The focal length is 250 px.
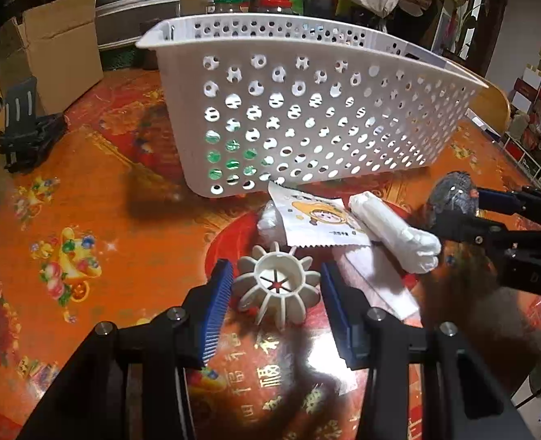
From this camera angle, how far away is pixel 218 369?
11.8 centimetres

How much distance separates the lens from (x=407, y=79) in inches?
5.00

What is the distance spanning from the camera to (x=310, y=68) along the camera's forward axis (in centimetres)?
11.1

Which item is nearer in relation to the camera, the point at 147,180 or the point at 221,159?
the point at 221,159

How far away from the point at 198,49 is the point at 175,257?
0.13 meters

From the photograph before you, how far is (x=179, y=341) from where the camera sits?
6.6 cm

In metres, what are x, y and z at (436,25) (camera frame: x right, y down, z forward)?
(1.440, -1.646, 1.301)

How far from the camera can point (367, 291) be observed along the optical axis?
0.413 ft

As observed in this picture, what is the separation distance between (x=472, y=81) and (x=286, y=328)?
0.24m

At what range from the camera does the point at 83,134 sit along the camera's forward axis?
0.25 metres

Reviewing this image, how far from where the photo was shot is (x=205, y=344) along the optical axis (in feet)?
0.22

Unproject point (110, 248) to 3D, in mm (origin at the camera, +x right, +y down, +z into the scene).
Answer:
(-118, 23, 156)

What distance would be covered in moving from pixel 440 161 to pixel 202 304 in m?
0.33

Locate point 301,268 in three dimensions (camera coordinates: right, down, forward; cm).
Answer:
(1.3, 2.2, 10.9)

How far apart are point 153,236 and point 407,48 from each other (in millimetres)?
360

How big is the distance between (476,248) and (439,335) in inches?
7.46

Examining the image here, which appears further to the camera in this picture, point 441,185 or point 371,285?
point 441,185

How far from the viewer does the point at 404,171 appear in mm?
243

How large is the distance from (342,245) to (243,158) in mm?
82

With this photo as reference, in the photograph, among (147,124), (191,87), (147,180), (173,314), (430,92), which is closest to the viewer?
(173,314)

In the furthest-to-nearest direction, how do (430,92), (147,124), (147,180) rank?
1. (147,124)
2. (147,180)
3. (430,92)

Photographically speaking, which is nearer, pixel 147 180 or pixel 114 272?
pixel 114 272

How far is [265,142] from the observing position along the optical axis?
0.15 metres
